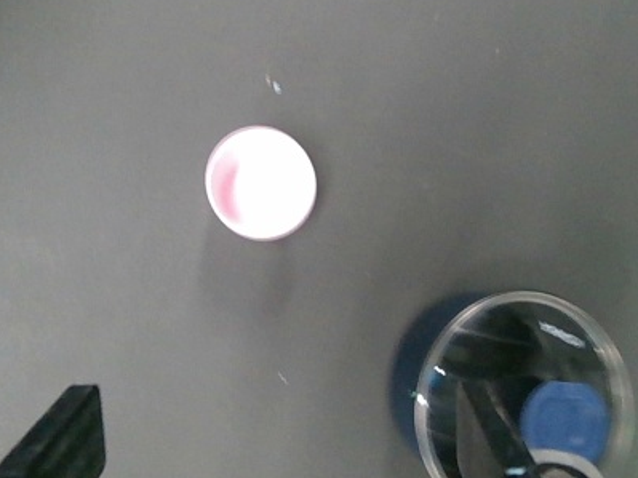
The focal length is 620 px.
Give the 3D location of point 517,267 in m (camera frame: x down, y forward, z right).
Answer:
(0.025, 0.559, 0.178)

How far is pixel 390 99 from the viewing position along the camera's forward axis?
21.23 inches

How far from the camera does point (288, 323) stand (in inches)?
20.29

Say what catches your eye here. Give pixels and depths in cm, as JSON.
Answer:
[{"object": "cup", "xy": [261, 181], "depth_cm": 44.0}]

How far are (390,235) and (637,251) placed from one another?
0.245m

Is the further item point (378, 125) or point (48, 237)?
point (378, 125)

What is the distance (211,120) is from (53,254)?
16.2 centimetres

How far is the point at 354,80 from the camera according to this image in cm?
53.3

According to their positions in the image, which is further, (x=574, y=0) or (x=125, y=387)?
(x=574, y=0)

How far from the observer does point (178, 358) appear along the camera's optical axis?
1.629 ft

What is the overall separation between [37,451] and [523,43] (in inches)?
21.88

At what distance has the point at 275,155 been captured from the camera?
0.440 m

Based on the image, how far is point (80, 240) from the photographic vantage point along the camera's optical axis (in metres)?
0.483

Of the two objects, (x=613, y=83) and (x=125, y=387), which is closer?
(x=125, y=387)

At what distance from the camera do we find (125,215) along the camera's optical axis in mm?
491

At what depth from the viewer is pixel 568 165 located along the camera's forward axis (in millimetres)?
573

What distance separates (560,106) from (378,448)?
350mm

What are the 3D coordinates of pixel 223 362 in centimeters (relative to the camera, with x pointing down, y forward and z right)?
(9.7, 50.3, -7.6)
